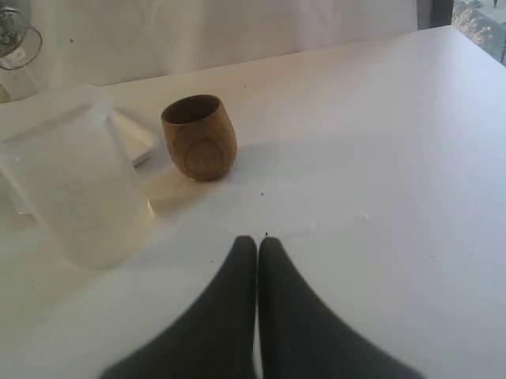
Determine whether the wooden cup is narrower than 5cm.
no
How far is the wooden cup from me, looking through this camera?
42.3cm
